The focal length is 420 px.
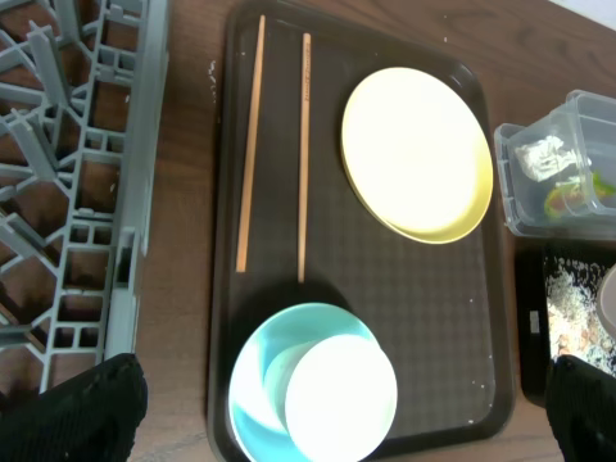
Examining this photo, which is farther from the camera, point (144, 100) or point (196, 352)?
point (196, 352)

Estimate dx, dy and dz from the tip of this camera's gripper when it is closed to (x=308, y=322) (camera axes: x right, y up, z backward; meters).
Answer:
(-0.006, -0.032, -0.207)

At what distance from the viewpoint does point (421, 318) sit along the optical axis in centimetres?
39.0

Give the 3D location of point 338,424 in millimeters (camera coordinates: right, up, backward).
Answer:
(19, -117, -251)

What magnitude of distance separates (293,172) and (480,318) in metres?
0.243

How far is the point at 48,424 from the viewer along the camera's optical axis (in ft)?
0.227

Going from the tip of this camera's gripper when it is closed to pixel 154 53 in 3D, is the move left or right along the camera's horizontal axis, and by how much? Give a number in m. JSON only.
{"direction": "left", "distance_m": 0.095}

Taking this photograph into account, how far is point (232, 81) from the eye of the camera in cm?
36.6

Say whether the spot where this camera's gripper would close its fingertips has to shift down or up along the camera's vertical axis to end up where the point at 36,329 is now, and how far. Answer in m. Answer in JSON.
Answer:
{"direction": "down", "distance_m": 0.028}

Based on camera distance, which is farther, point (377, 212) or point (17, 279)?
point (377, 212)

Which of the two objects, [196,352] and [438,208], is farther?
[438,208]

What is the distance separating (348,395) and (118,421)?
0.627 feet

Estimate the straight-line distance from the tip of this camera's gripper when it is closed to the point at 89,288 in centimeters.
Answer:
24.3

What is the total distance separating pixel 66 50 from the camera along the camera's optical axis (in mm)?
316

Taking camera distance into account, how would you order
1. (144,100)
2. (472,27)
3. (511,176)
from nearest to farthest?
(144,100) < (511,176) < (472,27)

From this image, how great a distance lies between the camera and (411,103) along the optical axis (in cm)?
43.8

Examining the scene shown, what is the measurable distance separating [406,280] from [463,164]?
15.4 centimetres

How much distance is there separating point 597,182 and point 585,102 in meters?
0.175

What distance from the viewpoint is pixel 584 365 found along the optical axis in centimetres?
8.0

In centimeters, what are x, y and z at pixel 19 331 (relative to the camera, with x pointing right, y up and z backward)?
(-17.5, -6.2, -26.7)

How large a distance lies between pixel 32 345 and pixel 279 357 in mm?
151

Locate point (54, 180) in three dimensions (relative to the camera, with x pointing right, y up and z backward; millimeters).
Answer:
(-168, 34, -290)

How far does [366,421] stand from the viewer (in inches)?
10.17

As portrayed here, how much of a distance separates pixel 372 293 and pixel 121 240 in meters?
0.224

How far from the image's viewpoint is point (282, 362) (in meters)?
0.275

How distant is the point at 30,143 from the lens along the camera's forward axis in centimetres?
24.2

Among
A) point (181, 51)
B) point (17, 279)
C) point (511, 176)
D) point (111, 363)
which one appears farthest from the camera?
point (511, 176)
